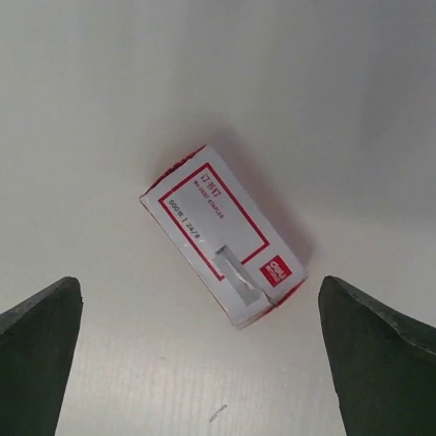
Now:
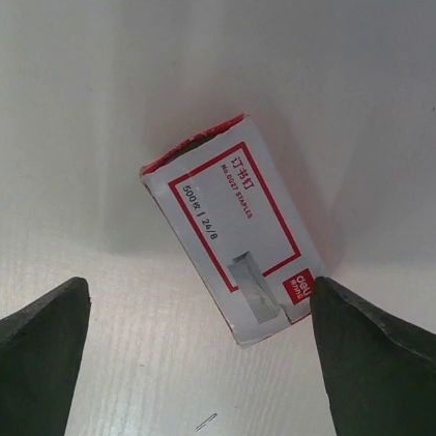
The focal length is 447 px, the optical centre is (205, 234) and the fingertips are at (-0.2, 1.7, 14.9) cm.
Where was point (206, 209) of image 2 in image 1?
[188, 215]
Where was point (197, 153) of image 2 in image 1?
[174, 175]
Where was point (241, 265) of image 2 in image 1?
[222, 257]
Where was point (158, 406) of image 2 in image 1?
[177, 397]
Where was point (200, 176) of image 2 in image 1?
[179, 191]
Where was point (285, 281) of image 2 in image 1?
[261, 267]
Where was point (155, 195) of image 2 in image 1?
[151, 211]
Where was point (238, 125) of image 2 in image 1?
[202, 151]
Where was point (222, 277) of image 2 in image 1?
[210, 268]
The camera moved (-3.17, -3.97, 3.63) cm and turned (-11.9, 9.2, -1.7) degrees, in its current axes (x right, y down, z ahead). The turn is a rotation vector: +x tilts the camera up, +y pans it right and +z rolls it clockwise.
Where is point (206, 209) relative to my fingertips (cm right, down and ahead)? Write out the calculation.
Same point in image 1: (188, 215)
Lens distortion: small
With the camera's turn undone = (188, 215) rotated by (11.9, -9.2, 1.7) degrees = (115, 117)
Shift in y = 117 − 209 = -92 px
Pixels from centre = 117 − 234 = -117 px
Depth = (focal length × move down − pixels from centre × move ahead) ÷ shift = (447 × (-3.97) − (-117) × 3.63) ÷ (-92) = (-1774.59 − (-424.71)) ÷ (-92) = -1349.88 ÷ (-92) = 14.7 cm
Right of the camera = (x − centre x) × depth ÷ focal length = (206 − 205) × 14.7 ÷ 447 = 0.0 cm
Down from the camera = (y − centre y) × depth ÷ focal length = (209 − 234) × 14.7 ÷ 447 = -0.8 cm
Offset = (right, down, depth) − fingertips = (0.0, -0.8, 14.7) − (-0.2, 1.7, 14.9) = (0.2, -2.5, -0.2) cm
Would closing now pinch that exact spot? no
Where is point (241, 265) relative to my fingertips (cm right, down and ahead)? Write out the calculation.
Same point in image 1: (222, 257)
Lens distortion: small
With the camera's turn undone = (222, 257) rotated by (11.9, -9.2, 1.7) degrees = (150, 163)
Shift in y = 163 − 265 = -102 px
Pixels from centre = 163 − 234 = -71 px
Depth = (focal length × move down − pixels from centre × move ahead) ÷ shift = (447 × (-3.97) − (-71) × 3.63) ÷ (-102) = (-1774.59 − (-257.73)) ÷ (-102) = -1516.86 ÷ (-102) = 14.9 cm
Right of the camera = (x − centre x) × depth ÷ focal length = (241 − 205) × 14.9 ÷ 447 = 1.2 cm
Down from the camera = (y − centre y) × depth ÷ focal length = (265 − 234) × 14.9 ÷ 447 = 1.0 cm
Offset = (right, down, depth) − fingertips = (1.2, 1.0, 14.9) − (-0.2, 1.7, 14.9) = (1.4, -0.7, 0.0) cm
Would closing now pinch that exact spot? yes
